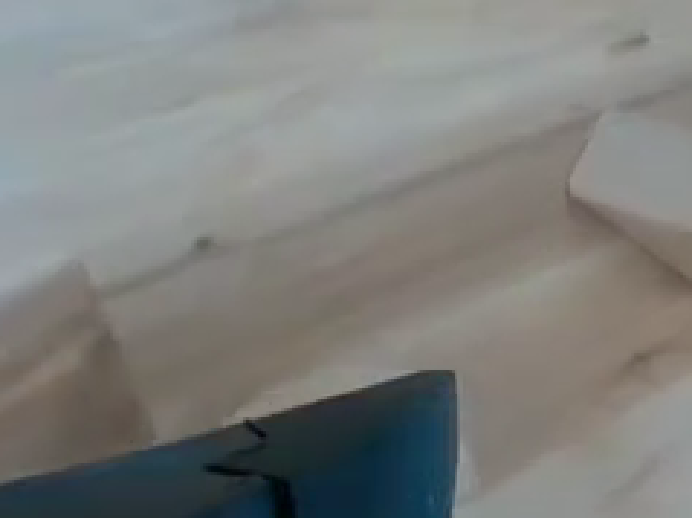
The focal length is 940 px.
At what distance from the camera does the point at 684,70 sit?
261 mm

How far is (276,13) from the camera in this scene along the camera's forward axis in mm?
219

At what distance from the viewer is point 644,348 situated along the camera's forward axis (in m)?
0.246

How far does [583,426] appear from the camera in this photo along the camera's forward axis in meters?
0.237

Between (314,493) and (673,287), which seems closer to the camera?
(314,493)

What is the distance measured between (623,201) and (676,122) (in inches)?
1.55

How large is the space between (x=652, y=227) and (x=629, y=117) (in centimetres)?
3.2

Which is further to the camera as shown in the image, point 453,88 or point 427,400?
point 453,88

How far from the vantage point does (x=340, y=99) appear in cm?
22.2

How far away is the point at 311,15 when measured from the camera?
222 millimetres

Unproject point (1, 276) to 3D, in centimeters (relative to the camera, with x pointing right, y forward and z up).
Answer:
(-6.3, 19.5, -0.3)

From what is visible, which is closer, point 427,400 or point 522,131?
point 427,400

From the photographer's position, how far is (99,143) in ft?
0.667

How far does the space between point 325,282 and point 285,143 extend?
1.27 inches

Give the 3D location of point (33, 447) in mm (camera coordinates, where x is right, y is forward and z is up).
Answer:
(-57, 194, -35)

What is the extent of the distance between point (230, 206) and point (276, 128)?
21 mm

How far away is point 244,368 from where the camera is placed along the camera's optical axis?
209 millimetres

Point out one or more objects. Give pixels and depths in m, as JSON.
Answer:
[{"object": "pale wood block", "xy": [667, 195], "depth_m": 0.233}]
